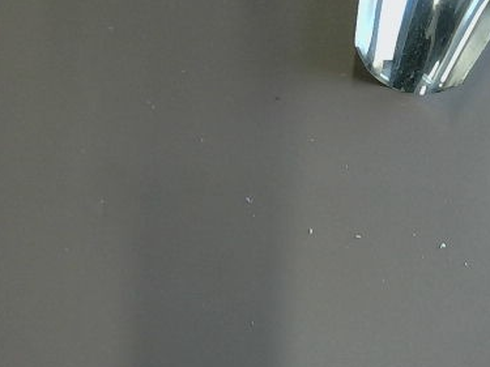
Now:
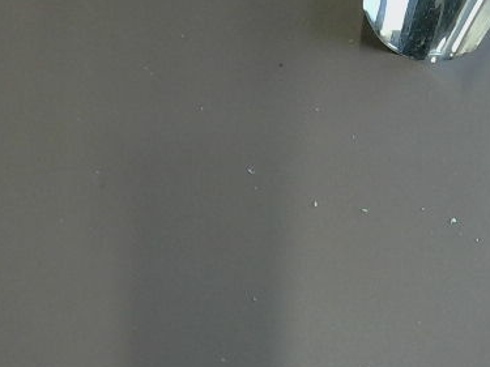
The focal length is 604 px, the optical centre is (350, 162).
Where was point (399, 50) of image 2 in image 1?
[389, 83]
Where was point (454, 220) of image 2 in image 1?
[443, 245]
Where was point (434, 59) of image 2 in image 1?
[423, 91]
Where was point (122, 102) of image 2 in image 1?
[125, 134]
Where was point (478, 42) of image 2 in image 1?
[464, 76]
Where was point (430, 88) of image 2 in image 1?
[420, 118]
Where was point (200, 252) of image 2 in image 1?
[200, 278]
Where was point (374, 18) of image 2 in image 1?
[365, 53]
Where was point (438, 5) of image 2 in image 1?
[426, 40]
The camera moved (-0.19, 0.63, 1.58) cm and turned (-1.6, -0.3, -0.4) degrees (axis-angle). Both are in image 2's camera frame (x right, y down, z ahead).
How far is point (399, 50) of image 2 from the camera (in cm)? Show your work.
Same point in image 1: (389, 83)
Lens distortion: small
With the camera's turn undone = (389, 83) rotated by (1.6, 0.3, 0.4) degrees = (393, 66)
Disparity in y = 66 - 50 = 16 px
Pixels from centre = 66 - 162 = -96 px
Depth = (focal length · move down - pixels from centre · move ahead) / disparity = (604 · 0.63 - (-96) · 1.58) / 16 = (380.52 - (-151.68)) / 16 = 532.2 / 16 = 33.3 cm
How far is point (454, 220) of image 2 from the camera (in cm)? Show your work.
Same point in image 1: (443, 245)
Lens distortion: small
With the camera's turn undone = (443, 245) rotated by (1.6, 0.3, 0.4) degrees = (445, 229)
Disparity in x = 445 - 454 = -9 px, too small to triangulate
Estimated depth ≈ 35.0 cm
